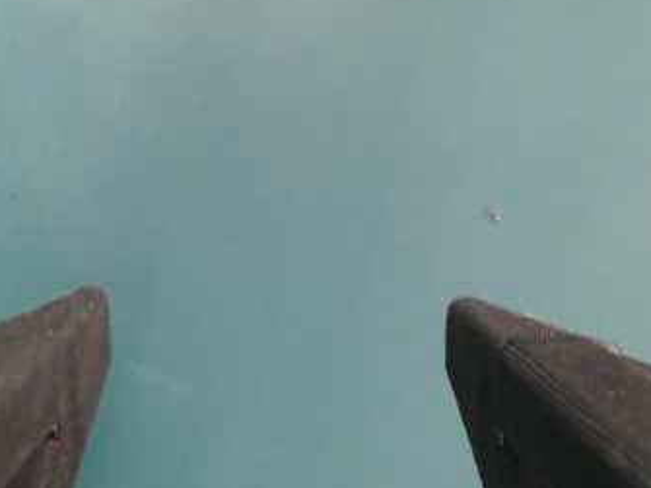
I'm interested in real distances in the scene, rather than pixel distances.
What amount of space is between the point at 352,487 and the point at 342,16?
9.9 centimetres

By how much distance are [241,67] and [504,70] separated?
0.180 feet

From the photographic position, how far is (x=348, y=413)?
234 mm

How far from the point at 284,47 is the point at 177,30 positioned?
0.89 inches

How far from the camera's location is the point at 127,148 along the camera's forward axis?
0.813 feet

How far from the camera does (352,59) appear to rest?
0.259 m

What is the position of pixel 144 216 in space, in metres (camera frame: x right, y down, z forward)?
(-0.036, -0.005, 0.243)

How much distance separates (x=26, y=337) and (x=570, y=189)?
0.463 feet

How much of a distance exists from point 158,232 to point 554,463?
13.7cm

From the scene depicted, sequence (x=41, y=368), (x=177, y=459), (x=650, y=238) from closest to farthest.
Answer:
(x=41, y=368) → (x=177, y=459) → (x=650, y=238)

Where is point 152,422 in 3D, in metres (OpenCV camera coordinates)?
(-0.032, 0.034, 0.230)

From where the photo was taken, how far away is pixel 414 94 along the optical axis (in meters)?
0.258

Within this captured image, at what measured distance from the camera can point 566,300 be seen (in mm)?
246

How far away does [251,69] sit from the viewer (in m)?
0.256

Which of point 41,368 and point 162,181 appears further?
point 162,181

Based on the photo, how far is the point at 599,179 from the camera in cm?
25.6

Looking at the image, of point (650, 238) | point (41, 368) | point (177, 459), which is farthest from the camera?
point (650, 238)

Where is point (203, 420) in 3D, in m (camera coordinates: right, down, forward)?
(-0.023, 0.033, 0.231)

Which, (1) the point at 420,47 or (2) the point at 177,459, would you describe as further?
(1) the point at 420,47

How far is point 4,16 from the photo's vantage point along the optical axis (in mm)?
255

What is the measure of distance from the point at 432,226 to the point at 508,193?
17 mm

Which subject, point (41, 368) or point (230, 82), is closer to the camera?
point (41, 368)

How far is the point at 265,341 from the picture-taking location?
23.8 cm
